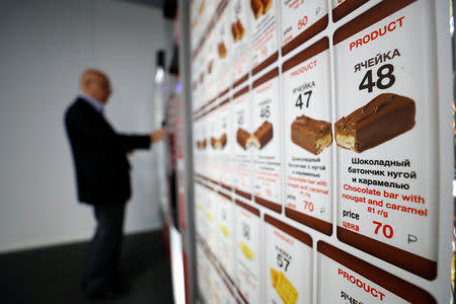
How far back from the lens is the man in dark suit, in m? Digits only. 1.79
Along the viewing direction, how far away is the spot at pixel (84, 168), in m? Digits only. 1.82
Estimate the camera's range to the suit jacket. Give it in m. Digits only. 1.80
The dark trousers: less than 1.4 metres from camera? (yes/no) no
